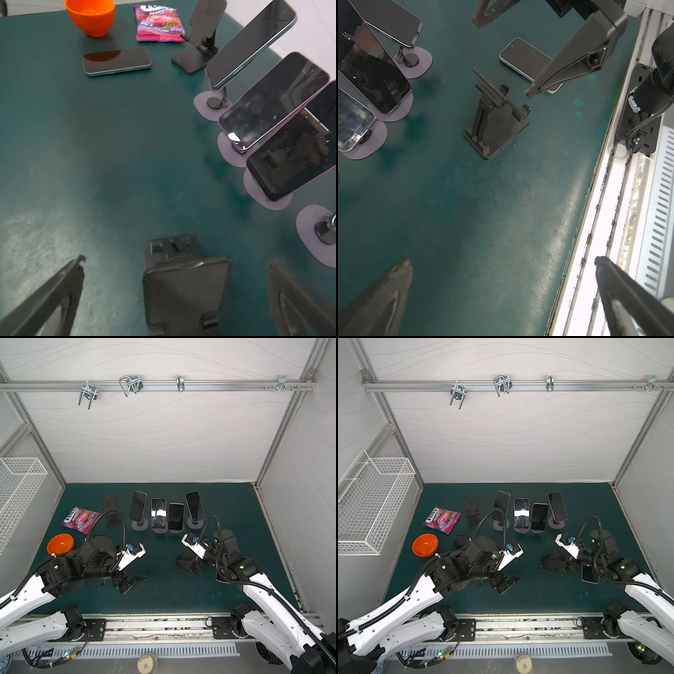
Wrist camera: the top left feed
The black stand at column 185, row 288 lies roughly 60mm from the fingertips.
